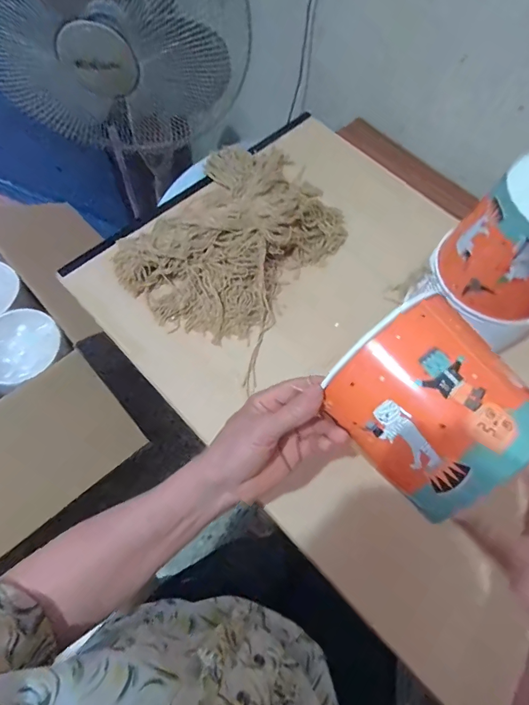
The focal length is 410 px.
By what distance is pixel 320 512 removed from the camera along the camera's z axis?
21.07 inches

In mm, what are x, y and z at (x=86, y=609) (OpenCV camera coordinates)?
(-153, 221, 350)

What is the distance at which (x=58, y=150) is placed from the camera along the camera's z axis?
53.27 inches

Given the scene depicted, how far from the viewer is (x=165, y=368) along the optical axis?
0.609 metres

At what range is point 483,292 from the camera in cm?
48.5

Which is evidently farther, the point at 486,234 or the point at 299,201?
the point at 299,201

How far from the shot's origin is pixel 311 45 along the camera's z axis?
86.6 centimetres

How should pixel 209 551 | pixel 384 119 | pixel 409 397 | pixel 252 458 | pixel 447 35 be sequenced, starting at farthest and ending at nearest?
pixel 384 119
pixel 447 35
pixel 209 551
pixel 252 458
pixel 409 397

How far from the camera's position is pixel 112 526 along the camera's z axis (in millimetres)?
354

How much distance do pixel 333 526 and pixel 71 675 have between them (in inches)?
13.62

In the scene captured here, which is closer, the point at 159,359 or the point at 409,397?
the point at 409,397

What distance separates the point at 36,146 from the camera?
1.311 meters

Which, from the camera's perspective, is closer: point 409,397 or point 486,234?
point 409,397

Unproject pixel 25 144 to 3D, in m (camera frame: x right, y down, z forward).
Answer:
(-0.757, -0.659, 1.291)

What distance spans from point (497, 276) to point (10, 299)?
894 millimetres

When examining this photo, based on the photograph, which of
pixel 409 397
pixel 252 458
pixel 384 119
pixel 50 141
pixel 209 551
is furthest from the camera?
pixel 50 141

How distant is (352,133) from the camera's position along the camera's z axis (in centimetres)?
87.3

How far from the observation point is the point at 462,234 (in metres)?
0.491

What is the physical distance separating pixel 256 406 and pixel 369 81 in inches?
30.48

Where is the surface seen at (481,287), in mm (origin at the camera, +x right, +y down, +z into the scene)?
(257, -77, 483)

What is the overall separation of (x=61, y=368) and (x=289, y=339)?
1.493ft

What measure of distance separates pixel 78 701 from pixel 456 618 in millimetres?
426

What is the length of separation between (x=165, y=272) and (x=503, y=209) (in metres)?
0.458
